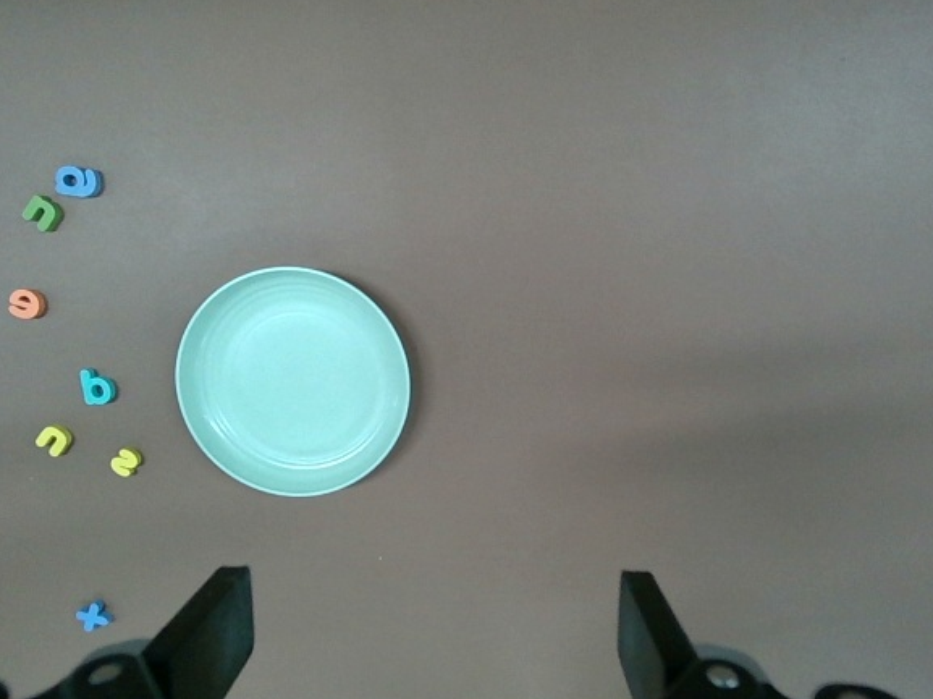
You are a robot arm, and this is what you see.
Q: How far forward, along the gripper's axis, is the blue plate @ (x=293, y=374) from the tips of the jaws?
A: approx. 39 centimetres
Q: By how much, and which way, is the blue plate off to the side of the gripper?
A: 15 centimetres to the left
